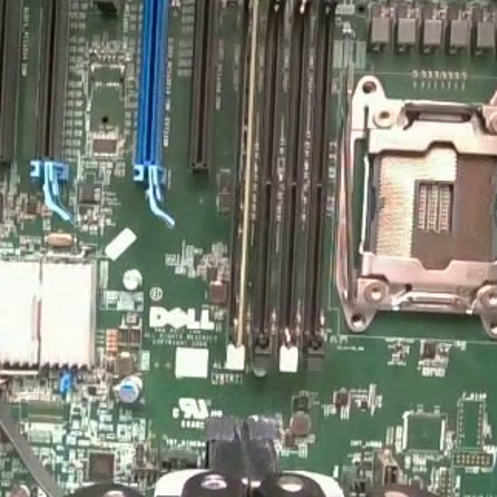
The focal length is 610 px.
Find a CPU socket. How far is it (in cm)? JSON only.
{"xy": [432, 184], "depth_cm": 24.5}
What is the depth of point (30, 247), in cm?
25.4
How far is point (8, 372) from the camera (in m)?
0.247
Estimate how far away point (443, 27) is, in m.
0.245
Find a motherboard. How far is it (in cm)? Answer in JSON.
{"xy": [283, 192], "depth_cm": 24.7}
